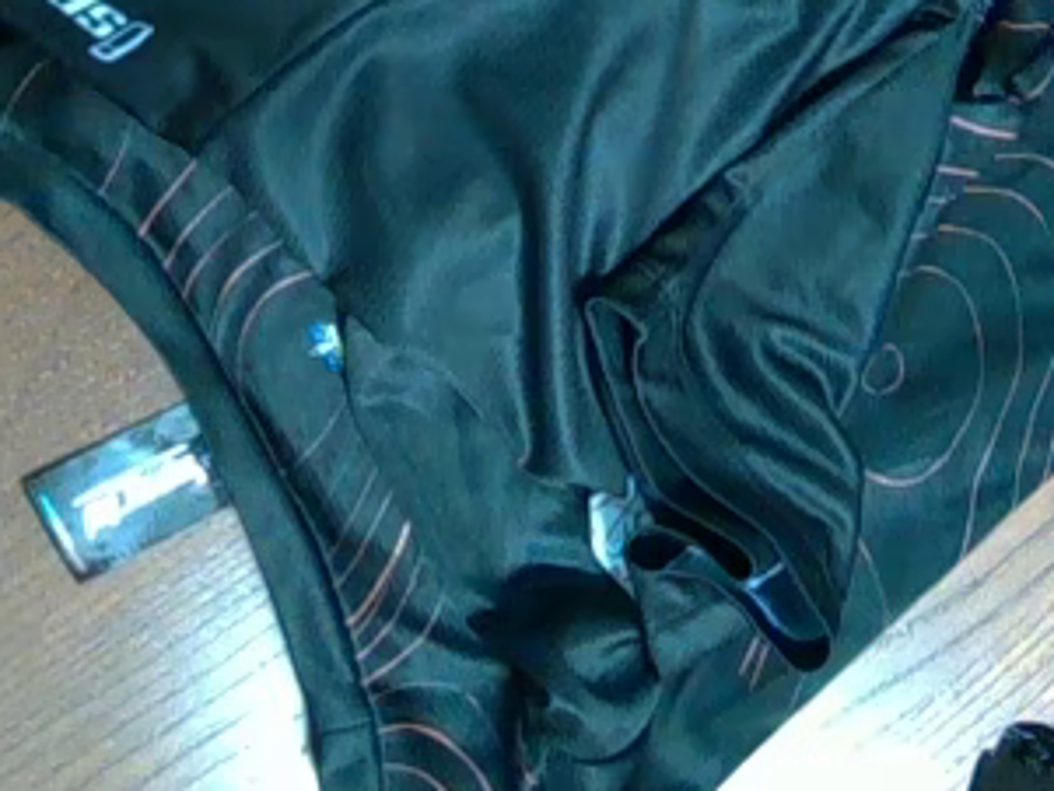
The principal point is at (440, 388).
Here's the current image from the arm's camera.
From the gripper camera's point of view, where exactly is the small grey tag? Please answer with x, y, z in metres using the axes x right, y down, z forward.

(-0.083, 0.028, 0.294)

